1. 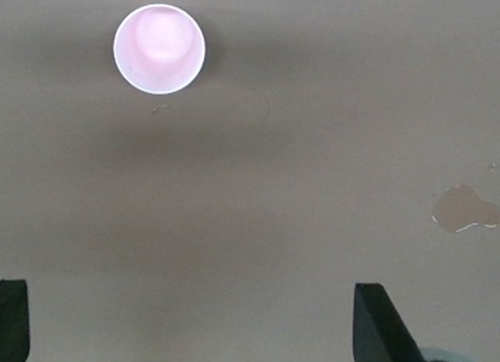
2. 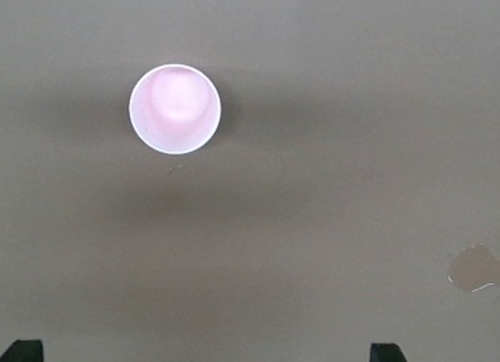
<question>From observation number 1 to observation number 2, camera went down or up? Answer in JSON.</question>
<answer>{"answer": "up"}</answer>
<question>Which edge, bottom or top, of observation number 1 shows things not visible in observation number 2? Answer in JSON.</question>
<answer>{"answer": "bottom"}</answer>
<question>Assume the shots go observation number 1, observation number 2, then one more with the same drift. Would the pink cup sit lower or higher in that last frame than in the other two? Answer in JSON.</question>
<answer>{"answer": "lower"}</answer>
